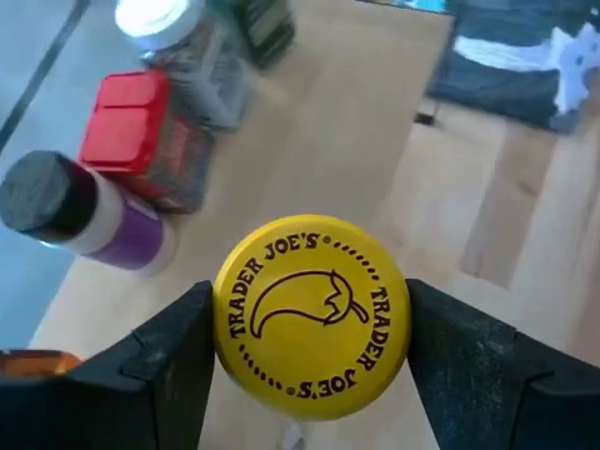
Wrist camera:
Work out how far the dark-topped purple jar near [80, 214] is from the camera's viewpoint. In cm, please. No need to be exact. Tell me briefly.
19 centimeters, roughly.
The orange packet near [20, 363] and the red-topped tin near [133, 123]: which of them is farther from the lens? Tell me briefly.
It's the red-topped tin.
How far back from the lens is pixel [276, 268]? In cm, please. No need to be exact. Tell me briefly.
It's roughly 10 centimeters from the lens.
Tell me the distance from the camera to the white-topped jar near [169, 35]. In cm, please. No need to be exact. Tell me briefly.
About 21 centimeters from the camera.
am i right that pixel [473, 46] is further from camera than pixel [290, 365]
yes
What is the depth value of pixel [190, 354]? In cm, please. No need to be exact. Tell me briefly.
About 8 centimeters.
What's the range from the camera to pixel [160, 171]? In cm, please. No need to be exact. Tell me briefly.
Depth: 24 centimeters.
